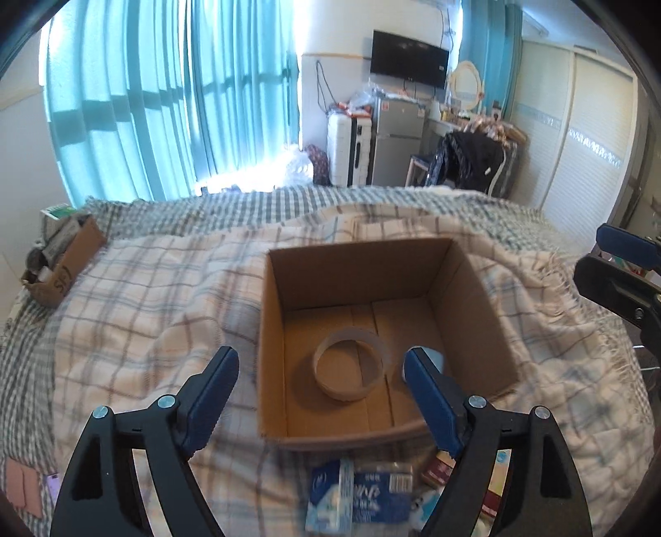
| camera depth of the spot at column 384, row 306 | 34 centimeters |
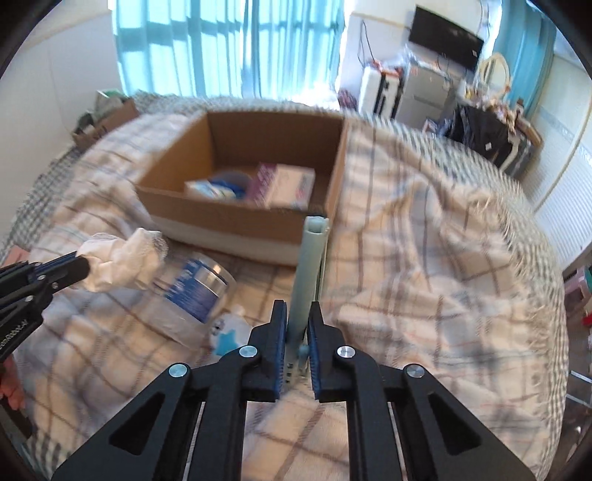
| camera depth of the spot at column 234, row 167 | 37 centimeters |
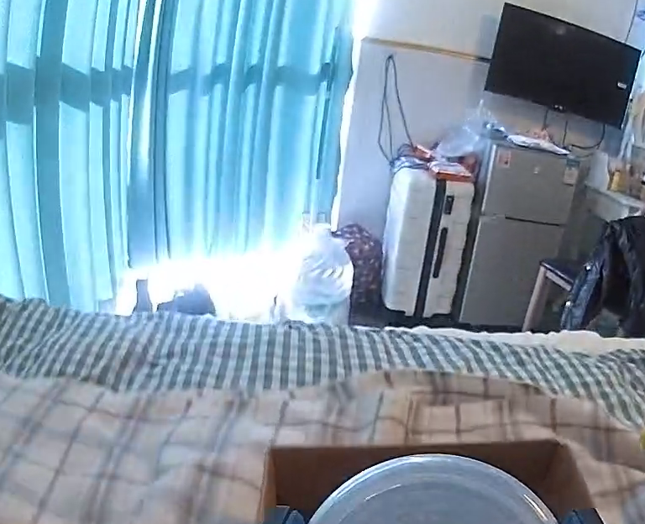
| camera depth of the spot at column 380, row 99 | 223 centimeters |
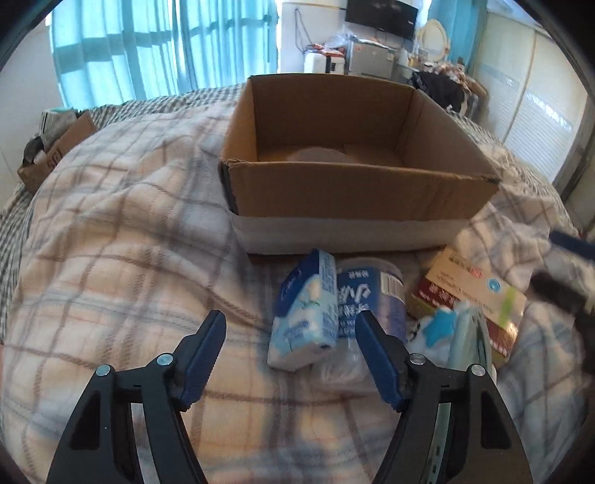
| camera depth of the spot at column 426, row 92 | 92 centimeters |
